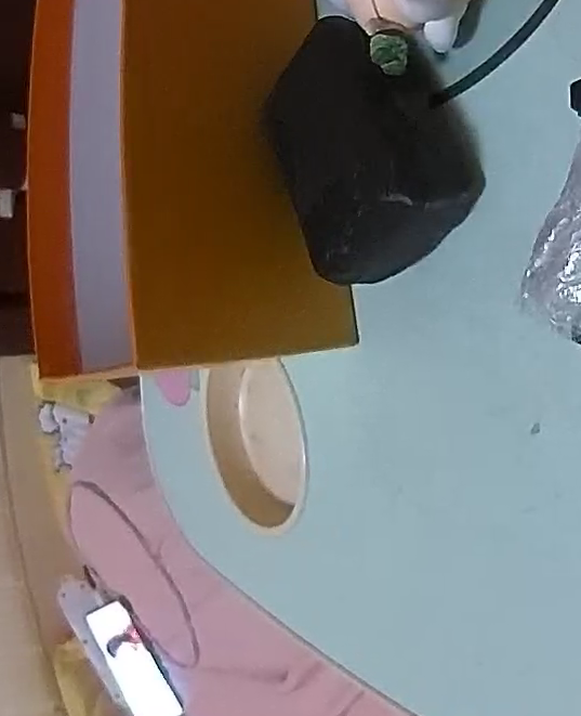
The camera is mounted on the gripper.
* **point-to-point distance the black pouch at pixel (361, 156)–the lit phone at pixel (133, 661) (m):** 0.75
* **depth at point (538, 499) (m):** 0.14
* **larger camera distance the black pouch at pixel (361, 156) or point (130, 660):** point (130, 660)
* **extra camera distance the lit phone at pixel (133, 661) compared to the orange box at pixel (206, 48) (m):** 0.56
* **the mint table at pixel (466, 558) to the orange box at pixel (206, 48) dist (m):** 0.15
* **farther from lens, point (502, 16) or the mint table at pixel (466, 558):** mint table at pixel (466, 558)
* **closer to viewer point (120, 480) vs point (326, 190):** point (326, 190)
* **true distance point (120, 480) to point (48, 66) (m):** 0.43
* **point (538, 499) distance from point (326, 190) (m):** 0.08
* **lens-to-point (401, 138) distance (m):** 0.13
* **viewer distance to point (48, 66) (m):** 0.26
